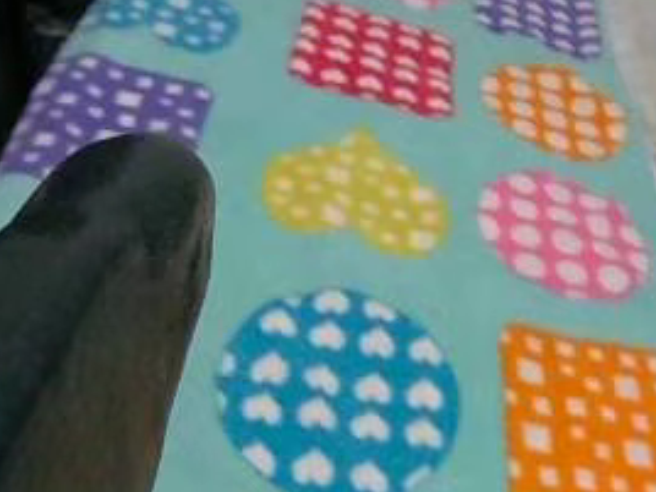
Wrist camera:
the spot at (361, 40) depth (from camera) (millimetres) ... 792
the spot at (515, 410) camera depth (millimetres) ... 550
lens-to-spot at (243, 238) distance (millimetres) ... 597
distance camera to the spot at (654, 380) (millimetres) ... 591
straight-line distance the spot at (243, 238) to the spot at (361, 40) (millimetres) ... 262
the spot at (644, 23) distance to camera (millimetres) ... 974
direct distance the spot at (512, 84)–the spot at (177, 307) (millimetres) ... 747
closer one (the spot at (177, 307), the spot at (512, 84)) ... spot at (177, 307)
